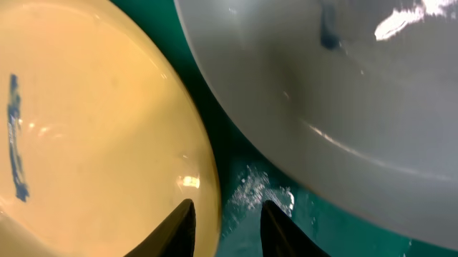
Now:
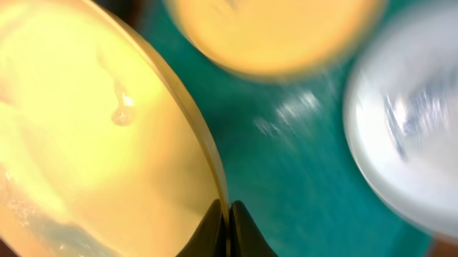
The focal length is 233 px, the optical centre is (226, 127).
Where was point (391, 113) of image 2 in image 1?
out of view
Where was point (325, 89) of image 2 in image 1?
out of view
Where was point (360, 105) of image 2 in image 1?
out of view
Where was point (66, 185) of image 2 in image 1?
out of view
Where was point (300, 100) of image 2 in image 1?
out of view
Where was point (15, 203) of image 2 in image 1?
out of view
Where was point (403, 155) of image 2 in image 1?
out of view
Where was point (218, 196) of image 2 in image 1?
moved
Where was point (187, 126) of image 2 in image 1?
moved
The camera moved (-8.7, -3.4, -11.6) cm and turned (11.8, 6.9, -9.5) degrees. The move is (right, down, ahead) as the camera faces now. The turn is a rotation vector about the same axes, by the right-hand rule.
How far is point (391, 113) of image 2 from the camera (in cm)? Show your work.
Same point in image 1: out of view, so can't triangulate
Estimated depth ≈ 20.2 cm
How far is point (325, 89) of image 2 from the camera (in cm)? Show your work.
Same point in image 1: out of view, so can't triangulate
Estimated depth ≈ 21.3 cm
